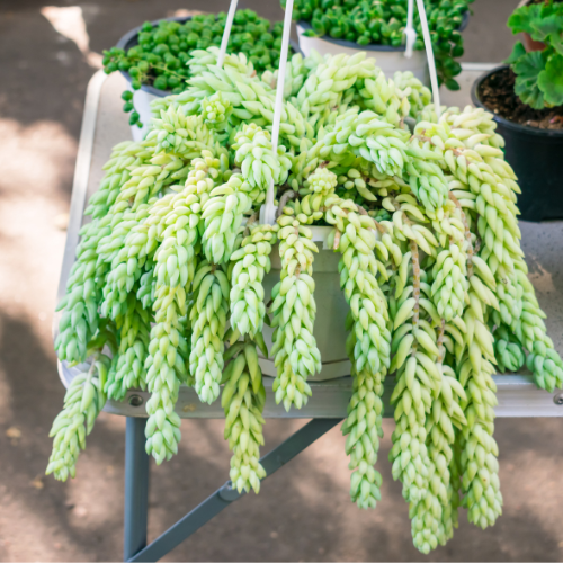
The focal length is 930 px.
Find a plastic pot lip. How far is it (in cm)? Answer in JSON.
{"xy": [134, 34], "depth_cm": 91.6}
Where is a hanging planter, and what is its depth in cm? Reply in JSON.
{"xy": [180, 53], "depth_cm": 85.6}
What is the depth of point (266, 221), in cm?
63.7
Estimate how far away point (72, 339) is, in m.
0.66
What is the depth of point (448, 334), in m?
0.67
